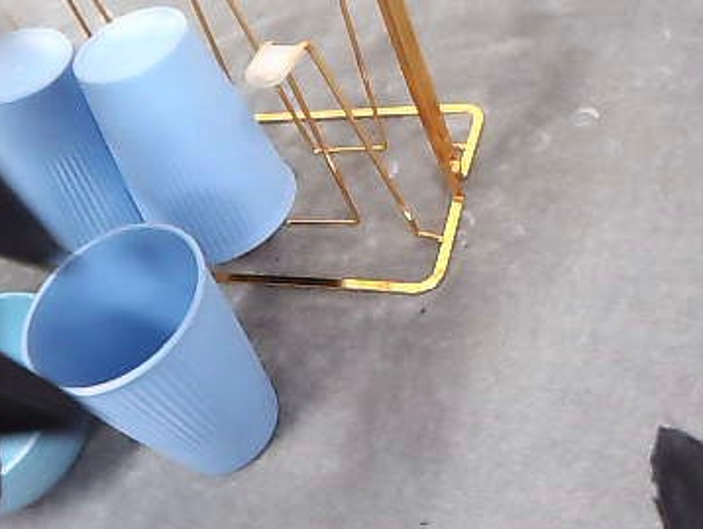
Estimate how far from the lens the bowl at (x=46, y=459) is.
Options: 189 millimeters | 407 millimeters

407 millimeters

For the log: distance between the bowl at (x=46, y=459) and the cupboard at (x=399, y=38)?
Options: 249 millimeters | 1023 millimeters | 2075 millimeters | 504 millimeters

249 millimeters

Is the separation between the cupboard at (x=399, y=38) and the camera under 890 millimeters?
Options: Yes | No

Yes

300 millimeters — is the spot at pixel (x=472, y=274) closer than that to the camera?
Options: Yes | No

No

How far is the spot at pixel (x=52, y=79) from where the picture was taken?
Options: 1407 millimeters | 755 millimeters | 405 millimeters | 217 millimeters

405 millimeters

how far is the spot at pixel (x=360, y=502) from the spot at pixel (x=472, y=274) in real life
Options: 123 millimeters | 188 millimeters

123 millimeters

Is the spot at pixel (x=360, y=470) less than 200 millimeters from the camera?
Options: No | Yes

No

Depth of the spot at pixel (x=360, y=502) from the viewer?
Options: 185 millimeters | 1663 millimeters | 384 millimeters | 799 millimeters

384 millimeters

